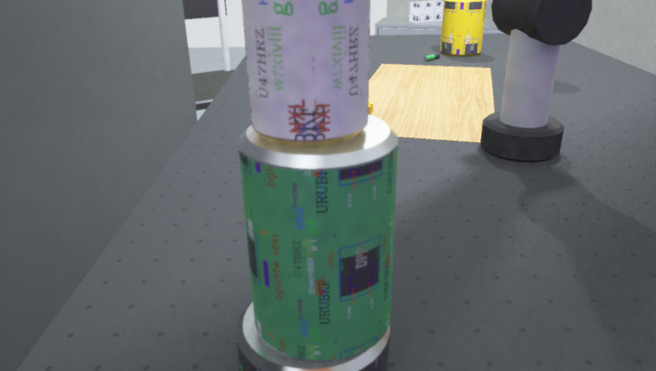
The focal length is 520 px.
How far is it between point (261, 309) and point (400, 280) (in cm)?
14.9

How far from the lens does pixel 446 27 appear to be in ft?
3.591

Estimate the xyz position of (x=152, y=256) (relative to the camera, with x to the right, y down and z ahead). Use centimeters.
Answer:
(-13.8, 5.7, 41.4)

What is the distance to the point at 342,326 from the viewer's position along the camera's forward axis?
0.809 ft

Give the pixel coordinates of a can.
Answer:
[321,241]

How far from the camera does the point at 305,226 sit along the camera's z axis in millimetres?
223

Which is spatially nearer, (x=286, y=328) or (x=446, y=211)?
(x=286, y=328)

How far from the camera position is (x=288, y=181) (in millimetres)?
216

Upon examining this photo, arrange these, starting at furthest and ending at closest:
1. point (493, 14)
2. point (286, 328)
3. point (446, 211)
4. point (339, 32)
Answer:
point (493, 14) > point (446, 211) > point (286, 328) > point (339, 32)

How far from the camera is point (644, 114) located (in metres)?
0.726

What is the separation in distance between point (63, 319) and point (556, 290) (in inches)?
13.21

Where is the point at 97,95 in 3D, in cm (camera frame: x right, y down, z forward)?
(-37.3, -14.6, 85.0)

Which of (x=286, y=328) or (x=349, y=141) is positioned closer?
(x=349, y=141)

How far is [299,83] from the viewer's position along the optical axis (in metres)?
0.206

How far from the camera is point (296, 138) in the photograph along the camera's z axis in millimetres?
216

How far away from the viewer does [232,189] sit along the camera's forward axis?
0.525 m

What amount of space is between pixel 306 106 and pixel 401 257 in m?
0.227

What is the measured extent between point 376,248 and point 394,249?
0.184 meters
